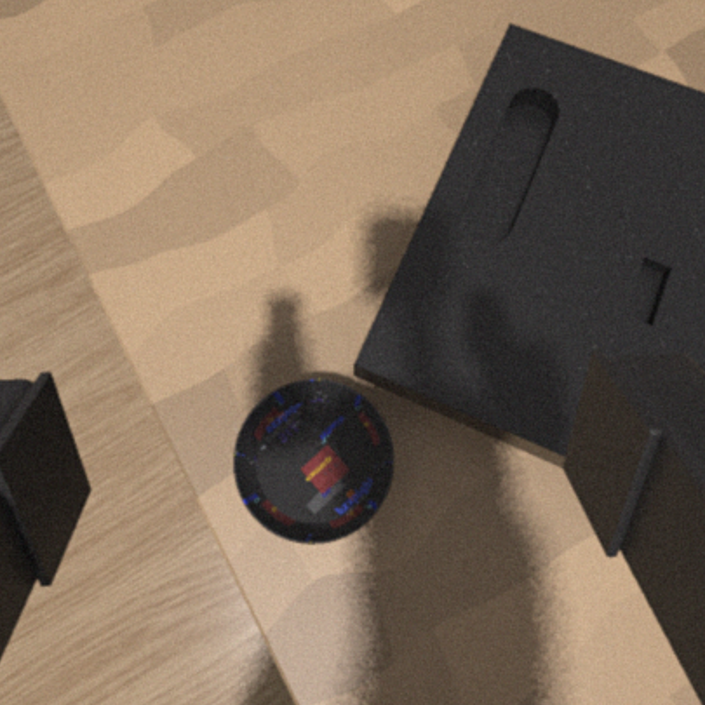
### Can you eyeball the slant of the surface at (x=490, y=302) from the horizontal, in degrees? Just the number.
0

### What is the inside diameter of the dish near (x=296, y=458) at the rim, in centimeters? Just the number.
7

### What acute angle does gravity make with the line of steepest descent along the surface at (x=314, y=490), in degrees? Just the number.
90

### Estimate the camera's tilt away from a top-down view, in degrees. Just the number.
13

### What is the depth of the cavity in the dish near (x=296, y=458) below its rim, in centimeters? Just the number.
2

